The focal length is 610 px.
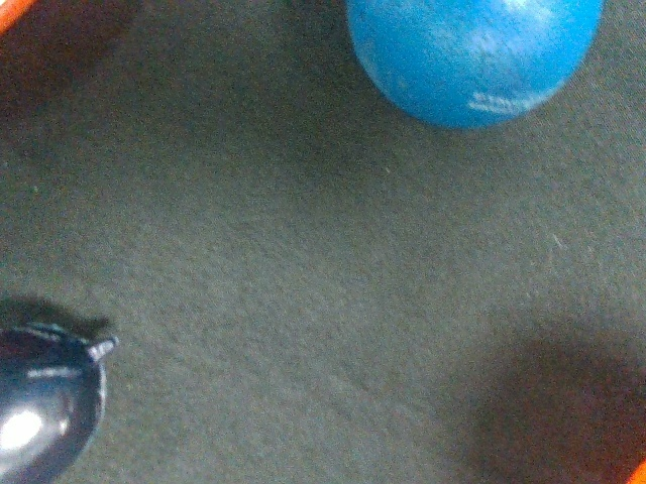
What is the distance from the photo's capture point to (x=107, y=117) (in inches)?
7.51

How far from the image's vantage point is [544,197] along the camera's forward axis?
0.614 ft

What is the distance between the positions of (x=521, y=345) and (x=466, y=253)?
32 millimetres

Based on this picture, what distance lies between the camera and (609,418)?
187 millimetres

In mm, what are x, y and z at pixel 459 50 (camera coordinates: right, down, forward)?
(30, -42, 135)

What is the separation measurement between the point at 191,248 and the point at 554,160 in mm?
114

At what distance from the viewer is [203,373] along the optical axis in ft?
0.624

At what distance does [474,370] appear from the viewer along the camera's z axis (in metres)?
0.188

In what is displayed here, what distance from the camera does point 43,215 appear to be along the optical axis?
0.628 ft

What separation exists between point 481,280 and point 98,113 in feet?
0.422

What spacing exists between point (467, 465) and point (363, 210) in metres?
0.084

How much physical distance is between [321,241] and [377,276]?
0.067 feet

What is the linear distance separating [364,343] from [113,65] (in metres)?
0.116

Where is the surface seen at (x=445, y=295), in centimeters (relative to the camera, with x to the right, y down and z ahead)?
(3.7, 1.6, 18.8)

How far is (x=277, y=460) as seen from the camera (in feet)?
0.622

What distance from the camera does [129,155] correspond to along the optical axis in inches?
7.51

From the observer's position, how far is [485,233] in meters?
0.188

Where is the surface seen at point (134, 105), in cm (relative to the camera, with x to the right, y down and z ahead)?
(-5.8, -4.3, 19.1)
